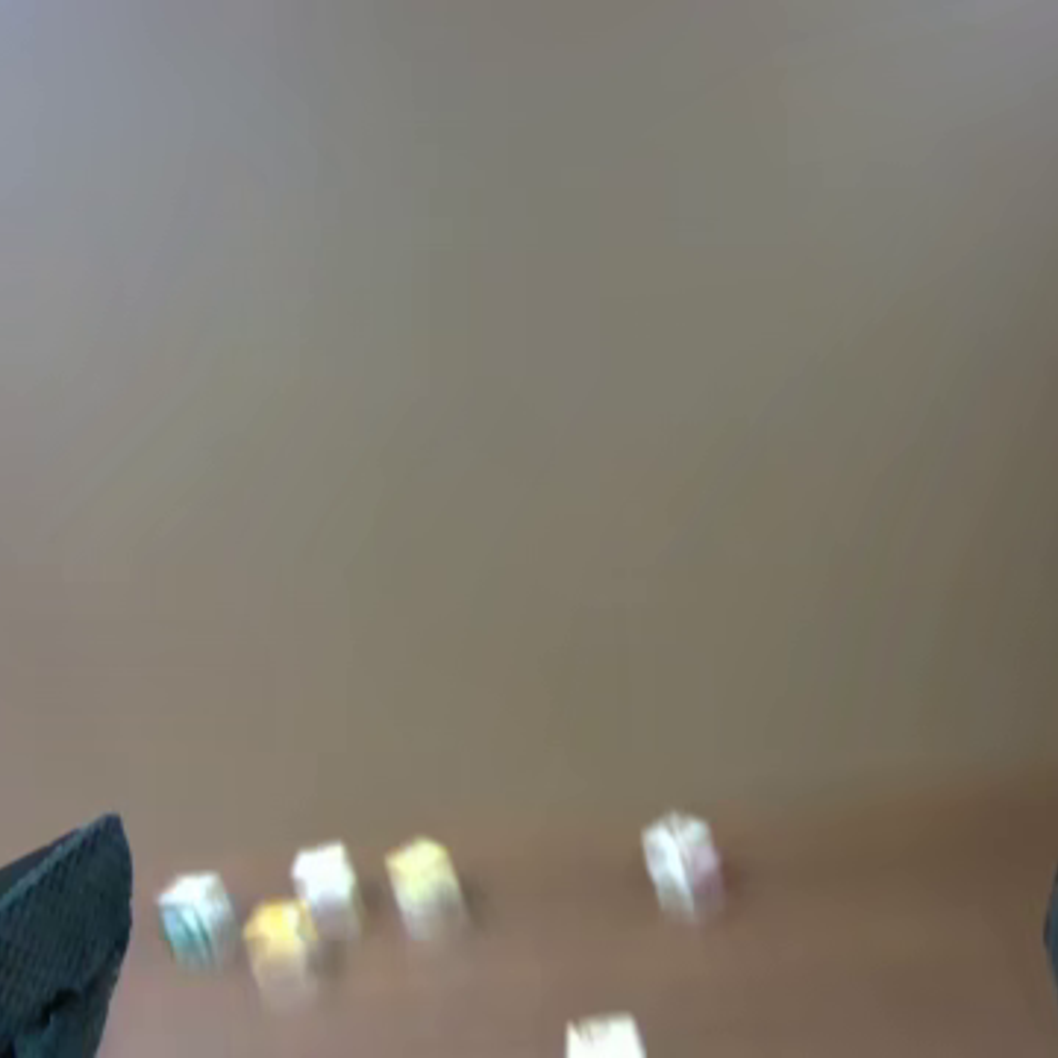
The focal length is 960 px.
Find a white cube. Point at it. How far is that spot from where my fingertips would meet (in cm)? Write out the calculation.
Where the fingertips would meet: pixel (589, 876), depth ~ 9.5 cm
White cube: pixel (198, 909), depth ~ 58.0 cm
Forward = object depth - fingertip depth = 58.0 - 9.5 = 48.5 cm
Right of the fingertips ~ -24.0 cm
Down from the fingertips ~ 20.0 cm
Straight-line distance = sqrt(forward**2 + right**2 + down**2) = sqrt(48.5**2 + (-24.0)**2 + 20.0**2) = 57.7 cm
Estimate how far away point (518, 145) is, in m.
0.581
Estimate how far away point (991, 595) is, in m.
0.607
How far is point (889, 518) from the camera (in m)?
0.605
